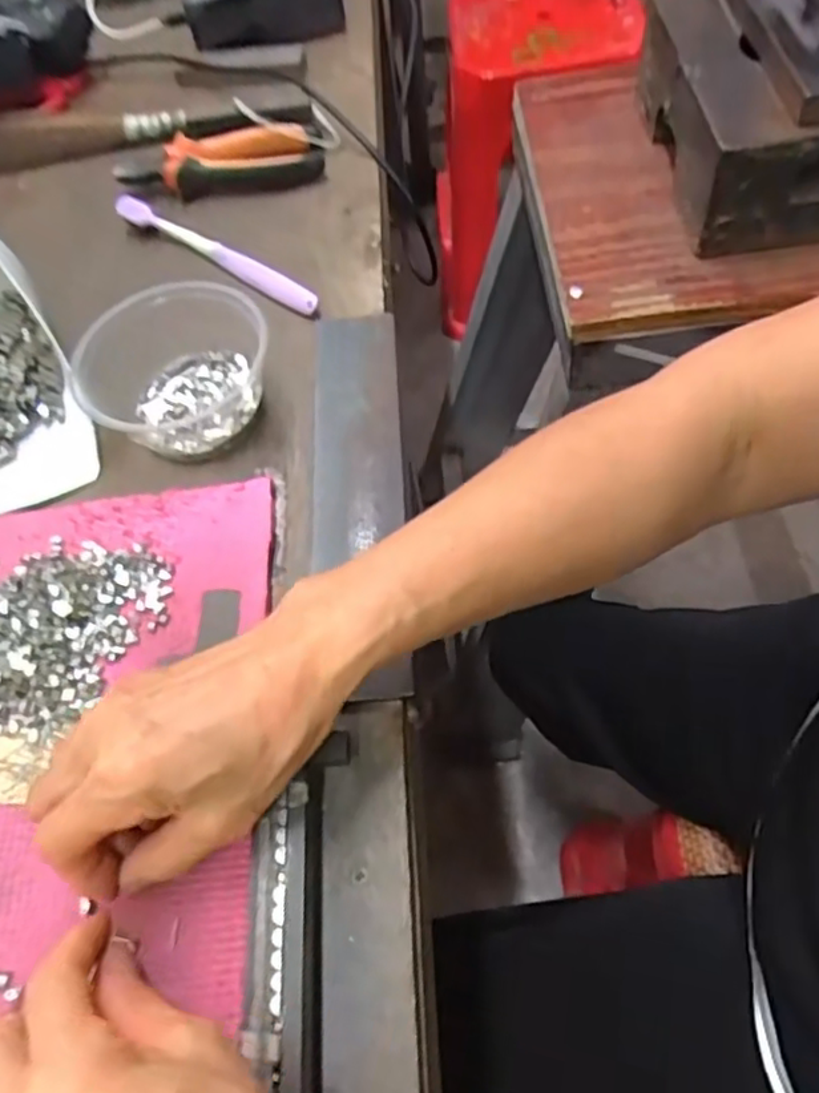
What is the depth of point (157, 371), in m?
0.414
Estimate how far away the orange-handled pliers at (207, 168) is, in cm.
56.3
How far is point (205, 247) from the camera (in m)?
0.513
